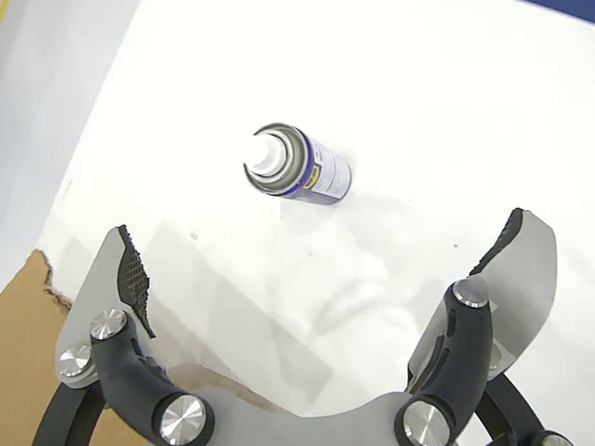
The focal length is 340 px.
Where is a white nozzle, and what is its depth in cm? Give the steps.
Position in the image: (266, 152)
Opposite edges: (265, 133), (265, 176)
Size in pixels = 176 − 133 = 43 px
True size ≈ 2.4 cm
Depth = focal length × true size ÷ size in pixels = 340 × 2.4 ÷ 43 = 19.0 cm
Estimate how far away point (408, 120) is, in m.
0.27
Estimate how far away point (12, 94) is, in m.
1.78
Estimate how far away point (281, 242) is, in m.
0.30
